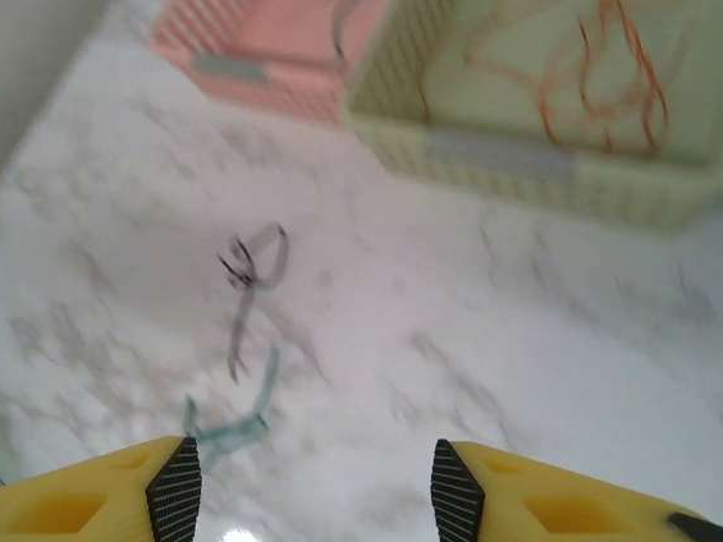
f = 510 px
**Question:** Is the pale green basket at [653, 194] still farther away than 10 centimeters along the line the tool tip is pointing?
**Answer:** Yes

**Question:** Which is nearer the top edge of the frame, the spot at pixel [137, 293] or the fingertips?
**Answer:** The spot at pixel [137, 293]

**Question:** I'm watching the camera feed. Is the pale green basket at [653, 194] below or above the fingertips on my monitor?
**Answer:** Above

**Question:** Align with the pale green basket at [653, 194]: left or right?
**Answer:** right

